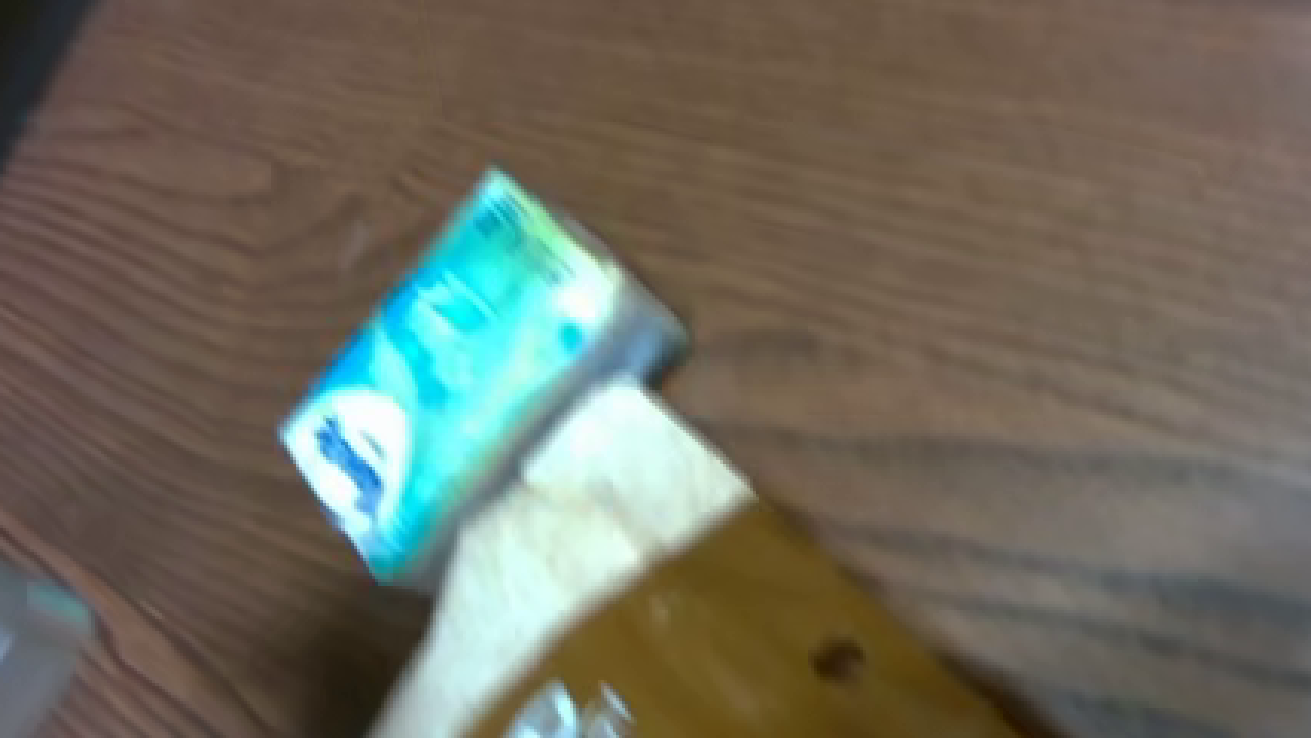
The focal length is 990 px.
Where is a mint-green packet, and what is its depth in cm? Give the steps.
Location: (519, 318)
Endpoints: (333, 513), (599, 248)
Apparent span = √((599 - 333)² + (513 - 248)²) = 375 px
True span ≈ 7.4 cm
Distance from the camera = focal length × true span / apparent span = 990 × 7.4 / 375 = 19.5 cm
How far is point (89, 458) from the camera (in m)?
0.28
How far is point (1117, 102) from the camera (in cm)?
18.1
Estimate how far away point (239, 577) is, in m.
0.24
